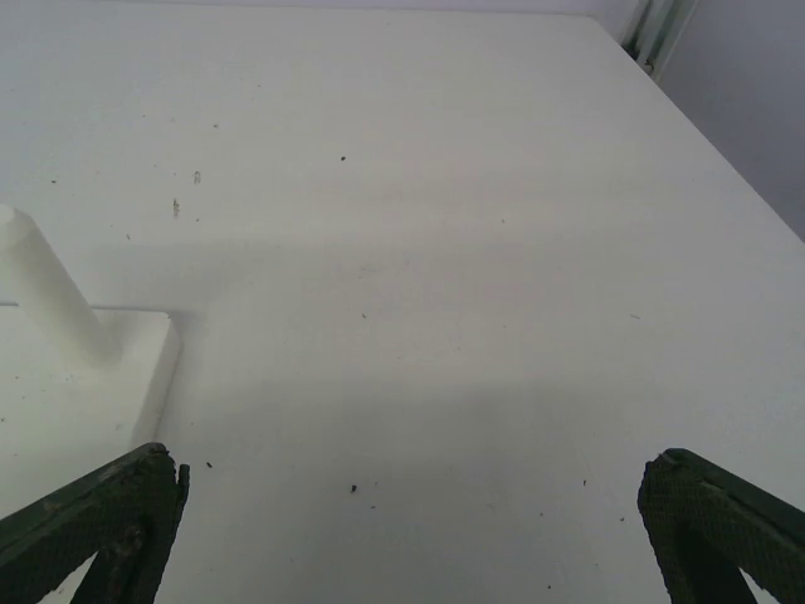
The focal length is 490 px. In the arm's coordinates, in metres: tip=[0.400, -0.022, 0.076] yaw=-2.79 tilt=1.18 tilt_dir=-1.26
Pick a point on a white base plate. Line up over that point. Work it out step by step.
White base plate: pixel (68, 422)
Spot straight below the gripper: (387, 560)
Gap right in the picture ≈ -0.101 m
Gap up in the picture ≈ 0.034 m
Picture right, in the arm's axes = (cos(yaw), sin(yaw)) = (cos(-2.79), sin(-2.79)) = (-0.939, -0.344)
Picture up, in the arm's axes = (-sin(yaw), cos(yaw)) = (0.344, -0.939)
Move = gap right × picture right + gap up × picture up = -0.101 × (-0.939, -0.344) + 0.034 × (0.344, -0.939) = (0.107, 0.003) m
Target = tip + move = (0.400, -0.022) + (0.107, 0.003) = (0.507, -0.019) m
Distance to move = √(0.107² + 0.003²) = 0.107 m
Already lined up (within 0.02 m)? 0.107 ≥ 0.02, so no
